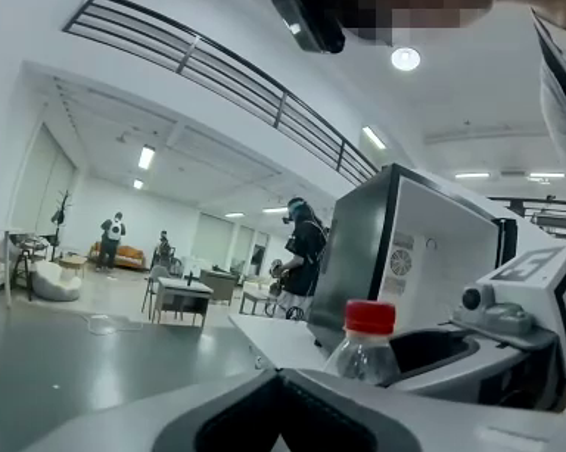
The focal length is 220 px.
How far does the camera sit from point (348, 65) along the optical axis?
450.9cm

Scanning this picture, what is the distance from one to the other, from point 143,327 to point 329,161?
13.313 feet

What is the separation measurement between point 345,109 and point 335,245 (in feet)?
16.337

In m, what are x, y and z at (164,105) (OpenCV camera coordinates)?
(-1.308, -1.403, 2.224)

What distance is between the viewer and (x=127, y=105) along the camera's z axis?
2.607m

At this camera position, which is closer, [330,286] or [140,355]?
[330,286]

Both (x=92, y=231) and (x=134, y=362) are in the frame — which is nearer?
(x=134, y=362)

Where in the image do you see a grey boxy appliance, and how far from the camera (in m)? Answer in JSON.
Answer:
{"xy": [410, 251], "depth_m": 0.681}

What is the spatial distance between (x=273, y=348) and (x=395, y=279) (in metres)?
0.439

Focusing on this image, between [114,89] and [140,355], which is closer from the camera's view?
[140,355]

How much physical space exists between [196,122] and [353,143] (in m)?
3.510

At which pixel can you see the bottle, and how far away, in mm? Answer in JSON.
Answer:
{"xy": [361, 348], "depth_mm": 133}

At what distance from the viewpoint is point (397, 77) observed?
4594 mm

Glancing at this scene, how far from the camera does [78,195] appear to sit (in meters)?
5.087

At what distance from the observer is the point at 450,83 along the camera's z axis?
4.171 metres

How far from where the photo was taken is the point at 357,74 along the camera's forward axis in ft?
15.486

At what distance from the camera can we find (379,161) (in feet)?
23.291

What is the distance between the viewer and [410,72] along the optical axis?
4.373 metres

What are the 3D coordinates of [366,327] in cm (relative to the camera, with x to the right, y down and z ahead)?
(5.7, 6.7, 13.4)
